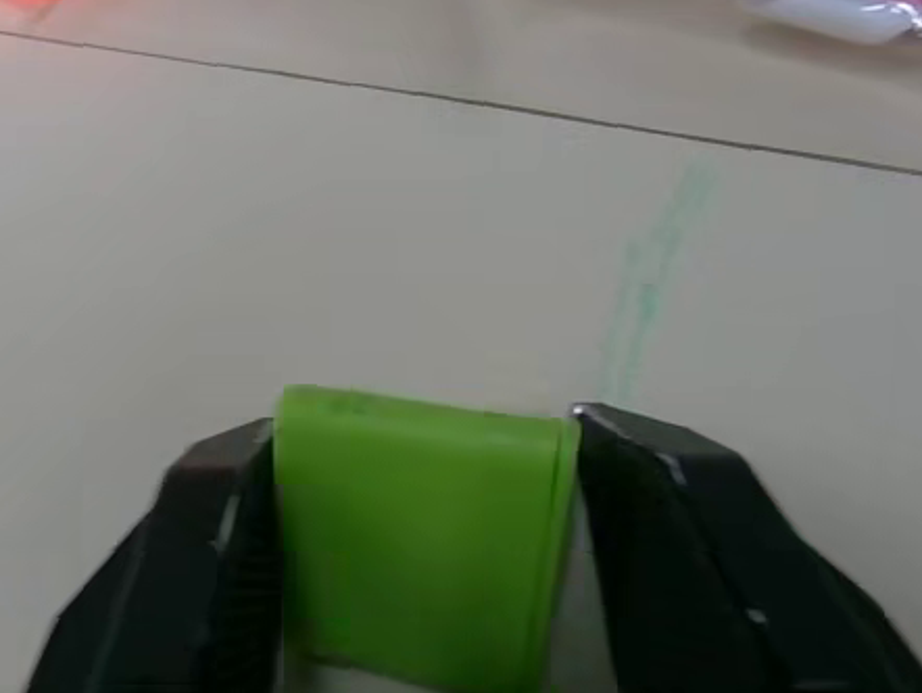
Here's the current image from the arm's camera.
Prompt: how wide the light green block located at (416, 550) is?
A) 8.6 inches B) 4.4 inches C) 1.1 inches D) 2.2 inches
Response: C

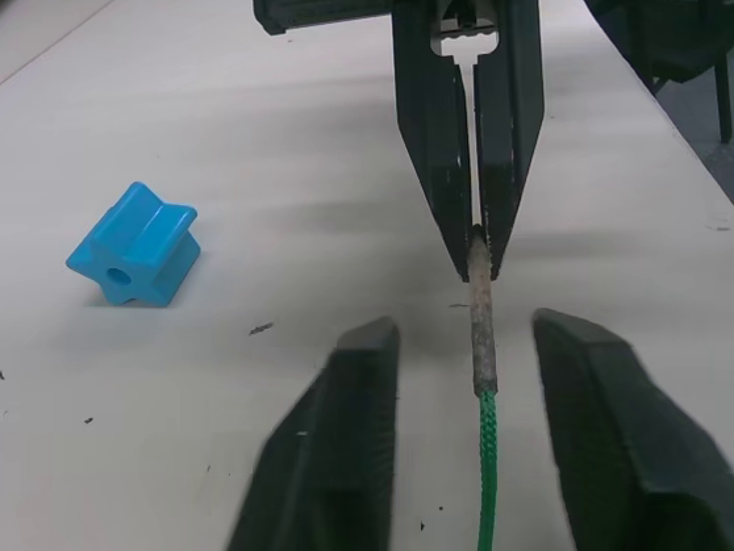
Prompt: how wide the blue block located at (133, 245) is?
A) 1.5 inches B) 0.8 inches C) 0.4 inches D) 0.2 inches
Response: A

